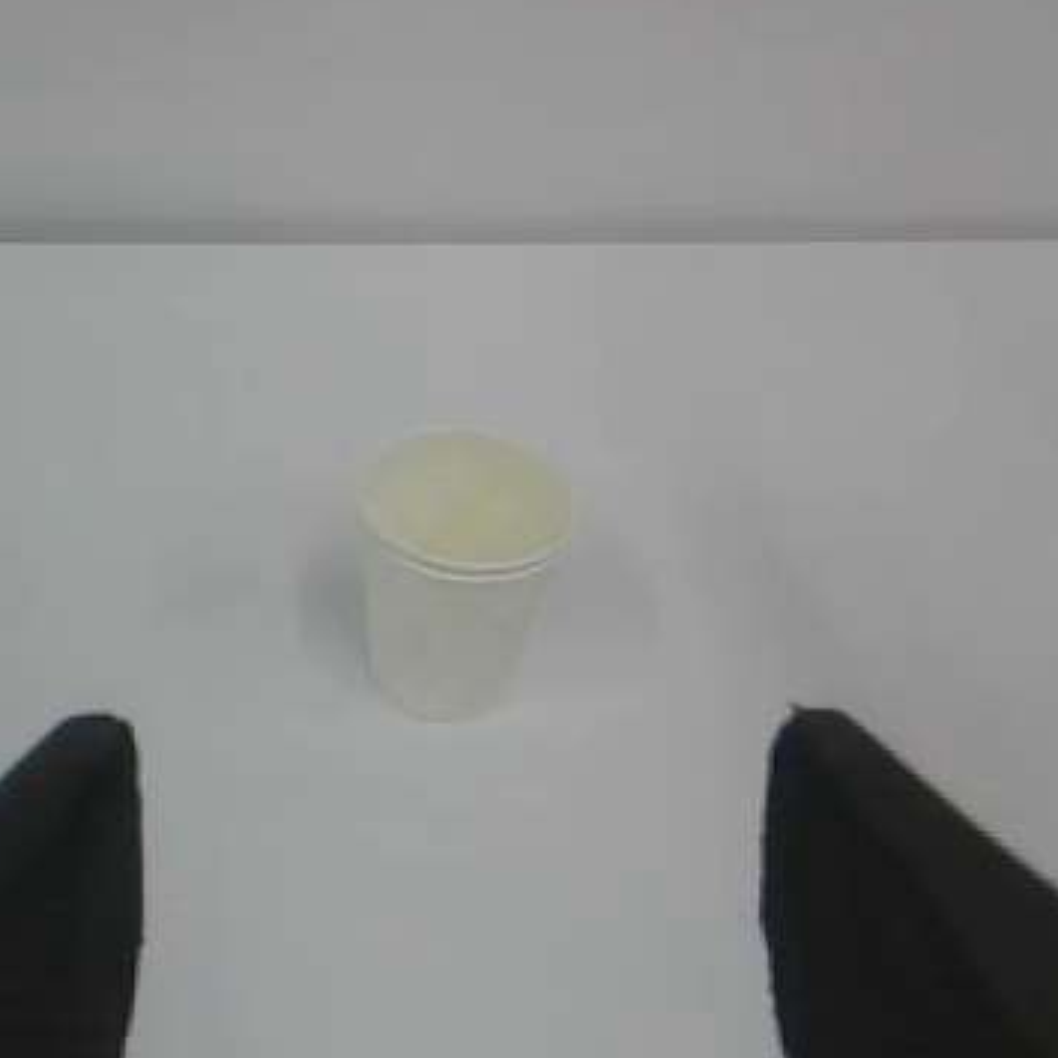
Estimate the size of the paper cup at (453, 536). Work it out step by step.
Real span: about 10.0 cm
Opposite edges: (391, 699), (492, 437)
Span in the image = sqrt((492 - 391)^2 + (699 - 437)^2) = 281 px
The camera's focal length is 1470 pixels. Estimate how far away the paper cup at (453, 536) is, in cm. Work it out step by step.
Depth = focal length * real span / span in the image = 1470 * 10.0 / 281 = 52.3 cm
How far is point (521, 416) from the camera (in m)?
0.665
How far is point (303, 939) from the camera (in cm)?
45.7
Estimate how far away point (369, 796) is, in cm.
50.0
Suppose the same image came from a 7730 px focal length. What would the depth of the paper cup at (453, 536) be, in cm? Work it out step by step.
Depth = focal length * real span / span in the image = 7730 * 10.0 / 281 = 275.1 cm
